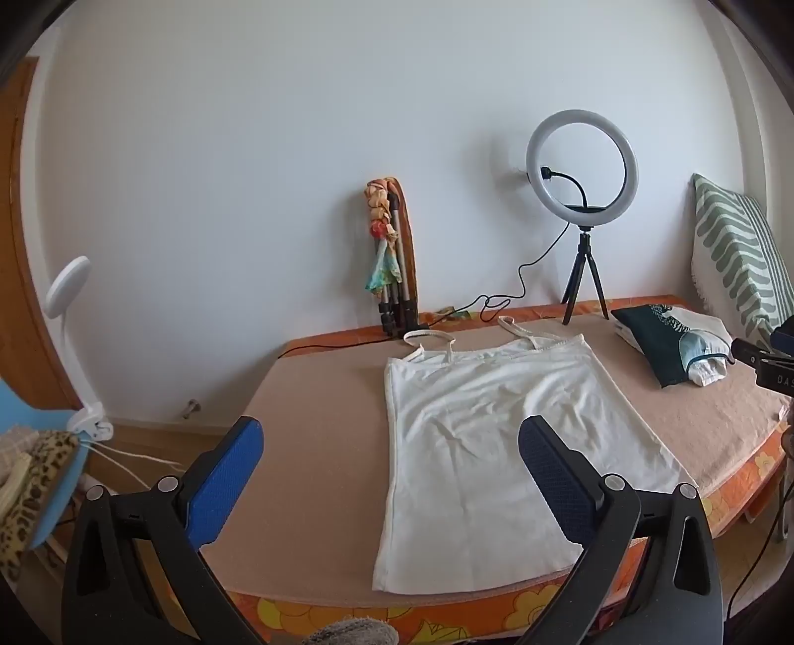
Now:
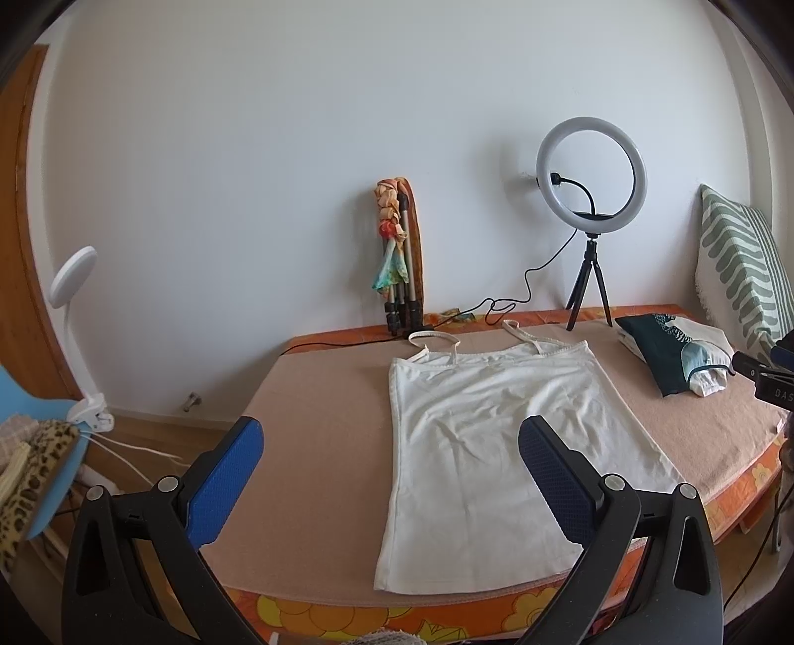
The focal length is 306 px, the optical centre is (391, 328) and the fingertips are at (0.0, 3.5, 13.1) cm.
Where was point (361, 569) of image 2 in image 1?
[359, 570]
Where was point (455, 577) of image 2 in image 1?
[454, 576]
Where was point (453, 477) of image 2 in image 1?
[450, 475]
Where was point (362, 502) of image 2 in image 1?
[359, 502]
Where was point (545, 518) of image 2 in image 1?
[544, 514]
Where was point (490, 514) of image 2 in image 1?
[489, 511]
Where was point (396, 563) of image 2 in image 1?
[394, 563]
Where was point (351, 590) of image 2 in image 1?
[349, 591]
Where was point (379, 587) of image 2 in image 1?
[377, 587]
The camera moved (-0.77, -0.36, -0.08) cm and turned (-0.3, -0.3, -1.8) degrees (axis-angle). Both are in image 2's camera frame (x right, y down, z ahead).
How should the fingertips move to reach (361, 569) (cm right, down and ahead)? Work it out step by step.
In image 1: (359, 570)
Lens distortion: too large to triangulate
Depth by eye: about 23.0 cm
Right of the camera: about -3.0 cm
Down from the camera: about 23.6 cm
Offset = (right, down, depth) - fingertips = (-3.0, 23.6, 23.0) - (0.0, 3.5, 13.1) = (-3.0, 20.1, 9.9) cm
If I closed now, would that point be between the fingertips? no
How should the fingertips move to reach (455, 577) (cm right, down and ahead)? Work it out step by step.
In image 1: (454, 576)
Lens distortion: too large to triangulate
Depth by eye: about 20.9 cm
Right of the camera: about 5.9 cm
Down from the camera: about 23.1 cm
Offset = (right, down, depth) - fingertips = (5.9, 23.1, 20.9) - (0.0, 3.5, 13.1) = (5.9, 19.6, 7.8) cm
If I closed now, would that point be between the fingertips? no
